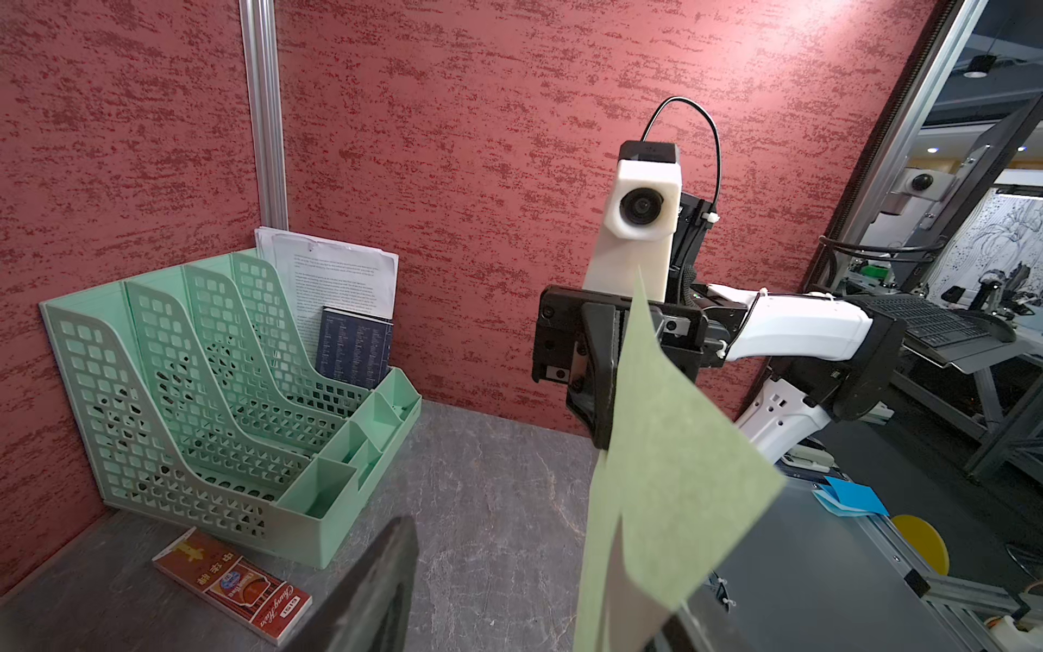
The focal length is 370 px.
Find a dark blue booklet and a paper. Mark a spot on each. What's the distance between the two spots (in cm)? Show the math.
Dark blue booklet: pixel (353, 354), depth ≈ 69.1 cm
Paper: pixel (660, 558), depth ≈ 6.4 cm
Offset across the image ≈ 33.5 cm
Depth offset = 69.1 - 6.4 = 62.7 cm
Straight-line distance = sqrt(offset across the image^2 + depth offset^2) = sqrt(33.5^2 + 62.7^2) = 71.1 cm
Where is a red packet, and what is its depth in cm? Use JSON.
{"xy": [265, 603], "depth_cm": 42.1}
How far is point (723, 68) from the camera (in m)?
0.575
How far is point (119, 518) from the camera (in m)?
0.482
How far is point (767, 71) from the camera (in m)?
0.572
